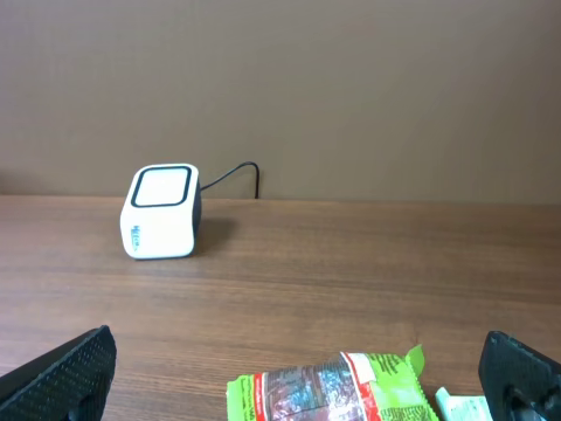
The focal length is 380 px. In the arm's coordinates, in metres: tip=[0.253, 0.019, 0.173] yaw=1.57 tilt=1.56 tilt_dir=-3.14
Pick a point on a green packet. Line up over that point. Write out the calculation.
Green packet: pixel (362, 387)
Spot straight below the gripper: below the image
Error right in the image ≈ 0.038 m
Error up in the image ≈ 0.098 m
Image right, in the arm's axes = (cos(yaw), sin(yaw)) = (cos(1.57), sin(1.57)) = (0.001, 1.000)
Image up, in the arm's axes = (-sin(yaw), cos(yaw)) = (-1.000, 0.001)
Move = error right × image right + error up × image up = 0.038 × (0.001, 1.000) + 0.098 × (-1.000, 0.001) = (-0.098, 0.038) m
Target = tip + move = (0.253, 0.019) + (-0.098, 0.038) = (0.155, 0.057) m
Length of the move = √((-0.098)² + 0.038²) = 0.105 m
Lined up to begin with (within 0.02 m)? 0.105 ≥ 0.02, so no
